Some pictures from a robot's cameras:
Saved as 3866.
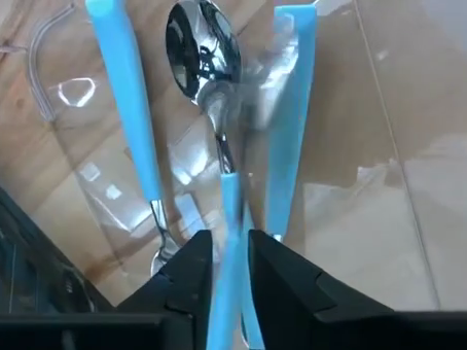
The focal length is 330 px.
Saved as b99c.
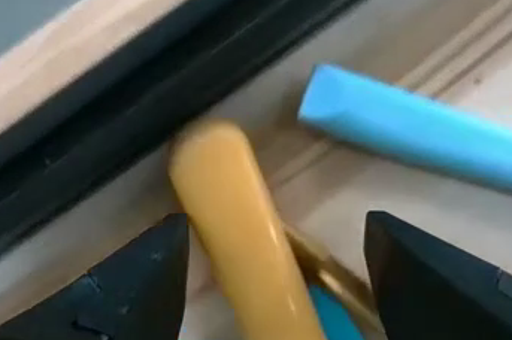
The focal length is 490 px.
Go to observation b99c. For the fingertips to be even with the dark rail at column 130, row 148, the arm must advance 8 mm.
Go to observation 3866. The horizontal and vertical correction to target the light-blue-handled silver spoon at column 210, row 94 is 7 mm left and 46 mm up.
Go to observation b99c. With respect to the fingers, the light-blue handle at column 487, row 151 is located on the right.
